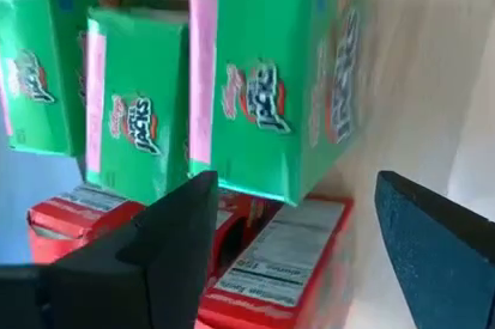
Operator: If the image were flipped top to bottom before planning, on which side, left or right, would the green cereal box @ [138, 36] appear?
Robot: Left
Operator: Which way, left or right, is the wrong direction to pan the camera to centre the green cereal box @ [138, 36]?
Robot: Right
